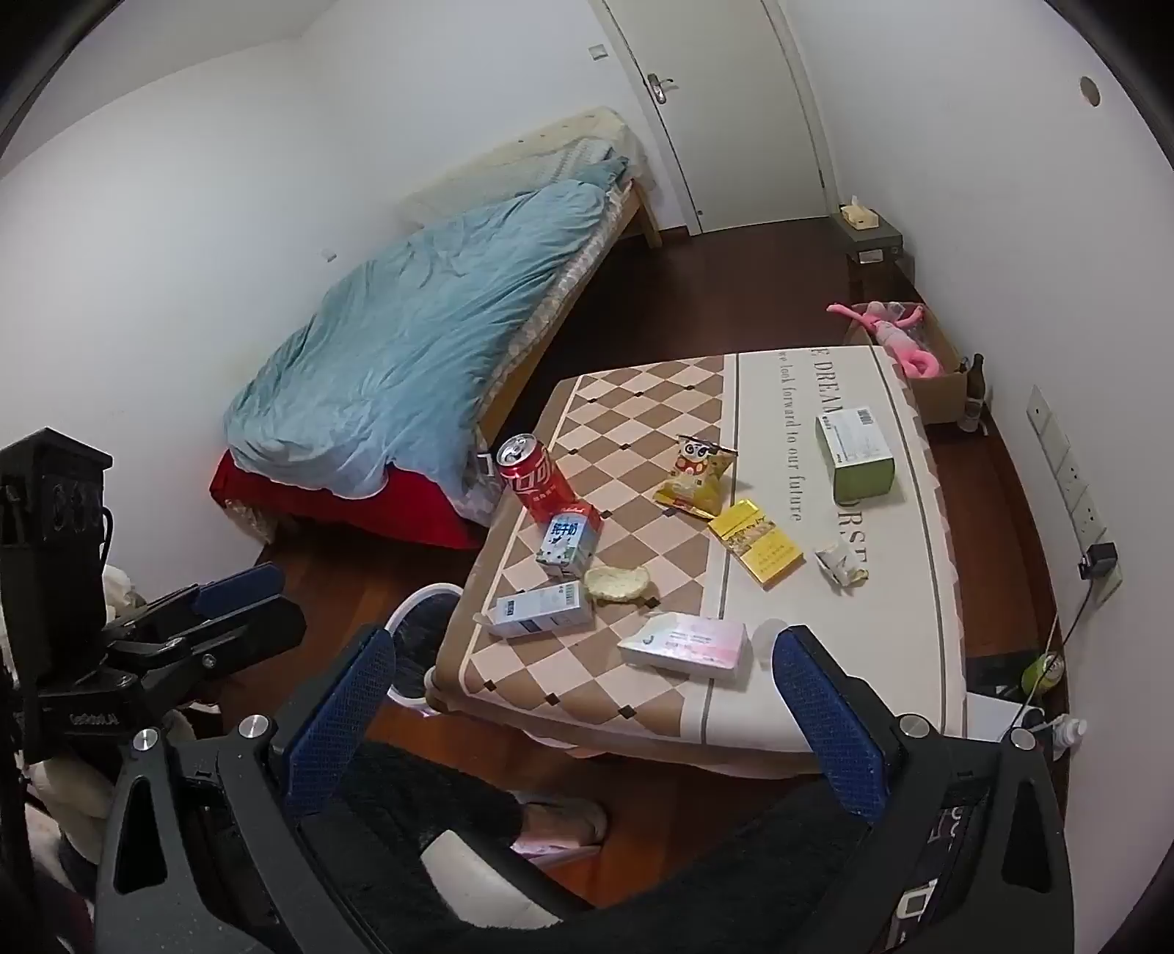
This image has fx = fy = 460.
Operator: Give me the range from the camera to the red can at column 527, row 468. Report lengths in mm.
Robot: 531 millimeters
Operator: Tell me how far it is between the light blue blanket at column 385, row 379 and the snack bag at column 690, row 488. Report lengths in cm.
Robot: 75.4 centimeters
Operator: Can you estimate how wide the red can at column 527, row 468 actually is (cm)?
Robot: 6.0 centimeters
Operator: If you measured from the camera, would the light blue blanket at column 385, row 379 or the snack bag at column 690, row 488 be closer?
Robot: the snack bag
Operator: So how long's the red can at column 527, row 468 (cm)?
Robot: 11.3 centimeters
